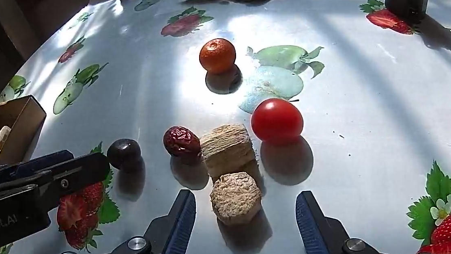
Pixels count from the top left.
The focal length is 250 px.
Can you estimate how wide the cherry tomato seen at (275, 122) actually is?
Roughly 3.2cm
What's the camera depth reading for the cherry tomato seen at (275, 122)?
Roughly 15.0cm
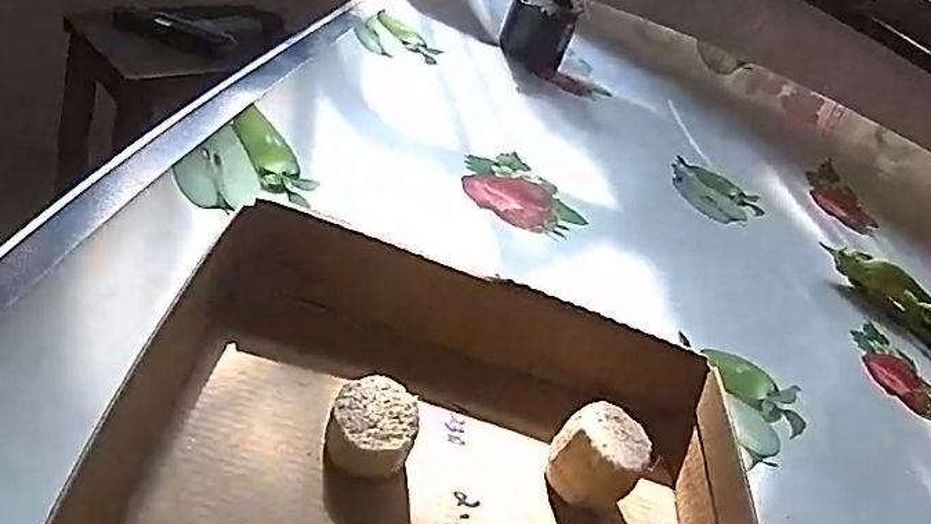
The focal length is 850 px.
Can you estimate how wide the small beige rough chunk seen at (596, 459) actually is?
Roughly 3.2cm
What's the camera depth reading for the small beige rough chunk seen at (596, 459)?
Roughly 29.2cm
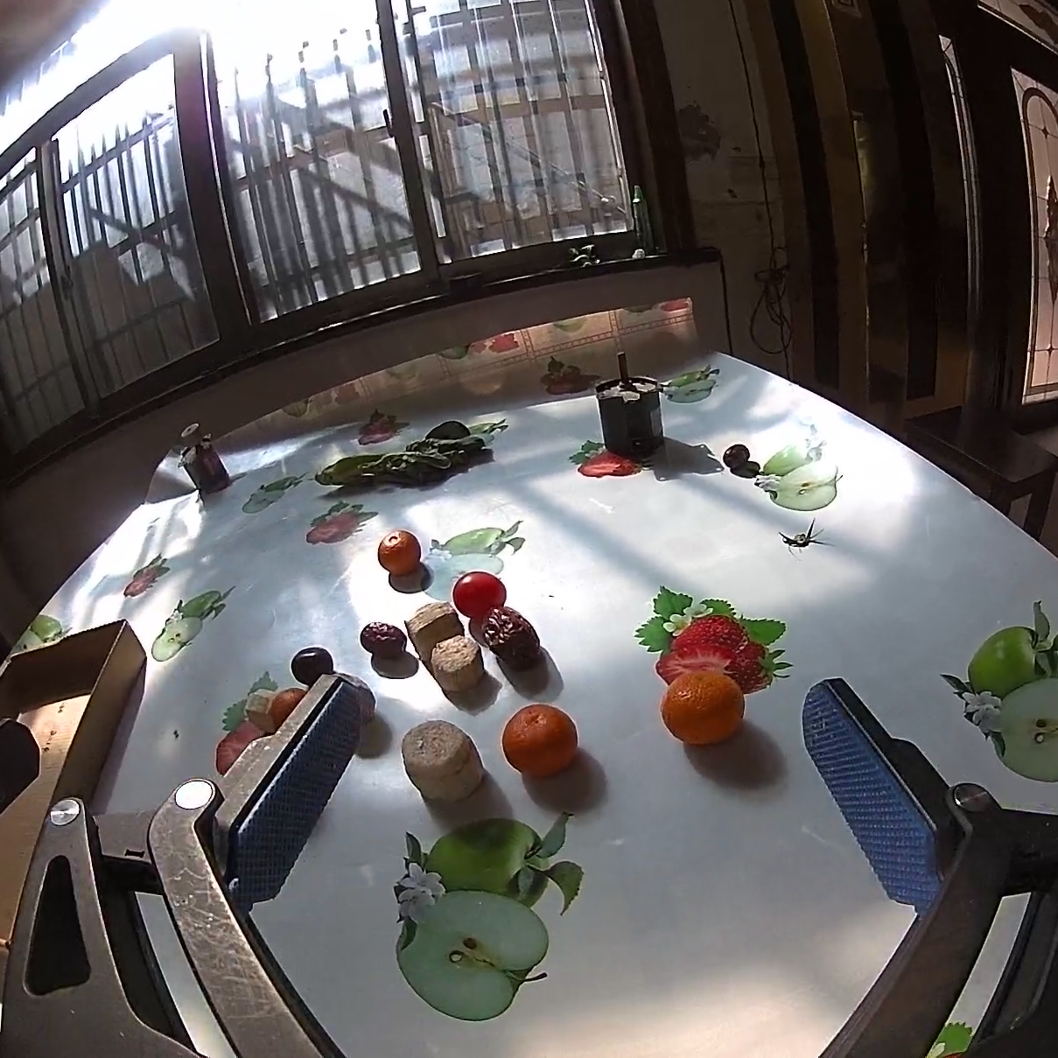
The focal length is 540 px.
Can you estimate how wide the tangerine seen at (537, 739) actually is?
Roughly 3.3cm
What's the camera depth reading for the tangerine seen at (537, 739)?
Roughly 21.7cm
